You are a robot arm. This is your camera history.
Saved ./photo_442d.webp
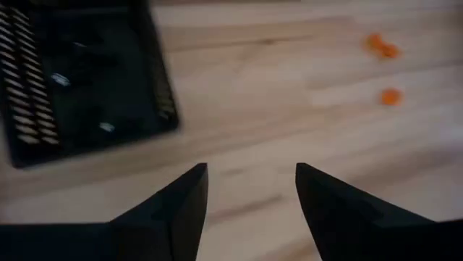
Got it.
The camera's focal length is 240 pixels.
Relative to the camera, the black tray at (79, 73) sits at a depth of 8.2 in.
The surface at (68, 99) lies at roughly 8.0 in from the camera.
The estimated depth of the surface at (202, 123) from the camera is 9.5 in.
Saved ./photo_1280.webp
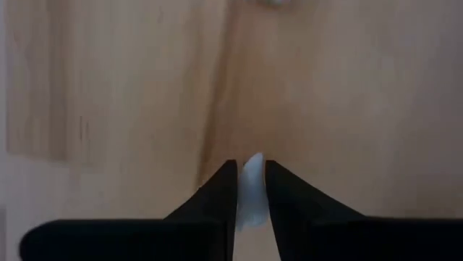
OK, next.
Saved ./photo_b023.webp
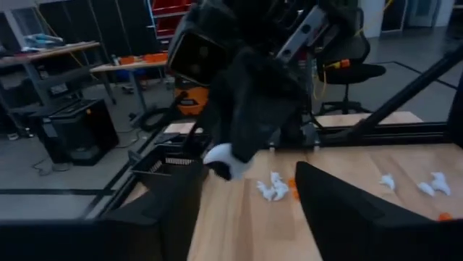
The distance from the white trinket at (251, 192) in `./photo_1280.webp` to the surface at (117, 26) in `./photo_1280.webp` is 3.7 in.
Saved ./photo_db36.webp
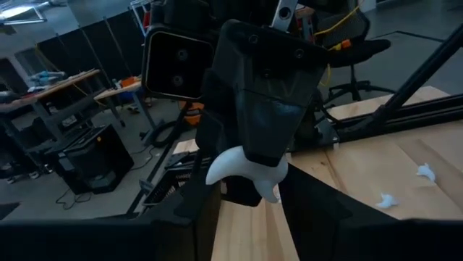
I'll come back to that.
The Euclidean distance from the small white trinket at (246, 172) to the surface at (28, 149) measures 164.3 in.
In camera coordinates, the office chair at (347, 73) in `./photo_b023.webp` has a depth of 90.0 in.
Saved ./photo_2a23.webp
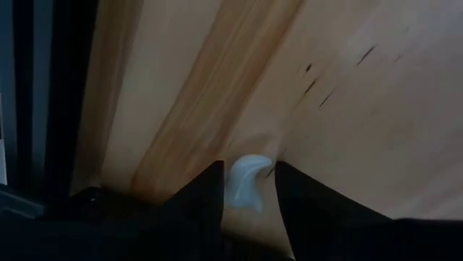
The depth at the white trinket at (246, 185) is 4.4 in.
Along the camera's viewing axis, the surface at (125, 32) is 3.4 in out.
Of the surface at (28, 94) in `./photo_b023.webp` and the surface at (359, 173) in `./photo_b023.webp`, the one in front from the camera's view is the surface at (359, 173) in `./photo_b023.webp`.
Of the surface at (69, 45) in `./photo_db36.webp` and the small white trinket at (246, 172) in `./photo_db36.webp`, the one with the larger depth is the surface at (69, 45) in `./photo_db36.webp`.
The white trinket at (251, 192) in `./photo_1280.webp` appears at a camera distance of 4.2 in.
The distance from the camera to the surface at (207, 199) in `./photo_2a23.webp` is 2.7 in.
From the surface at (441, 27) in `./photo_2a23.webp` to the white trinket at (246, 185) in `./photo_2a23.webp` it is 3.6 in.
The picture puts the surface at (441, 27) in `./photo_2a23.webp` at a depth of 2.8 in.
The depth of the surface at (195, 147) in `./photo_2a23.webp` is 4.2 in.
